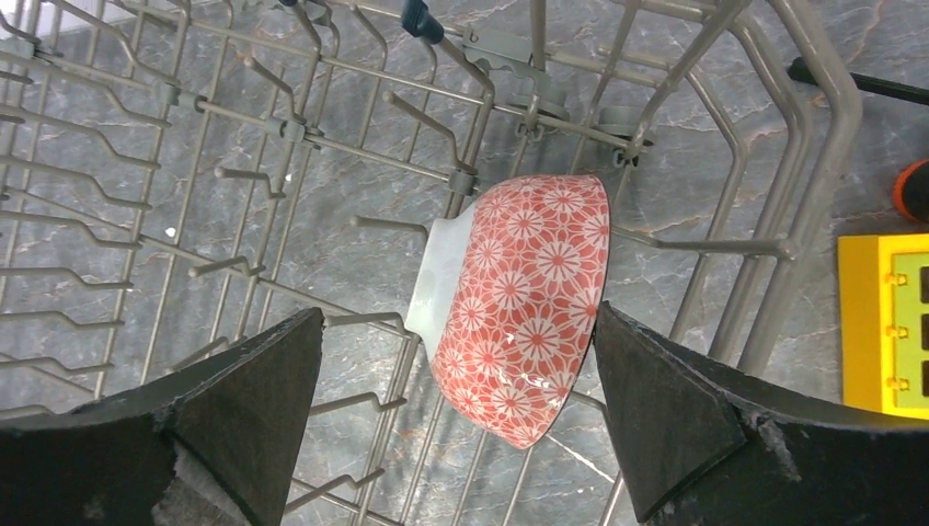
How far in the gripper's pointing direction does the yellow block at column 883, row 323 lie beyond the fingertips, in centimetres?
I'd say 3.7 cm.
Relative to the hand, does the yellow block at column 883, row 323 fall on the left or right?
I'd say right.
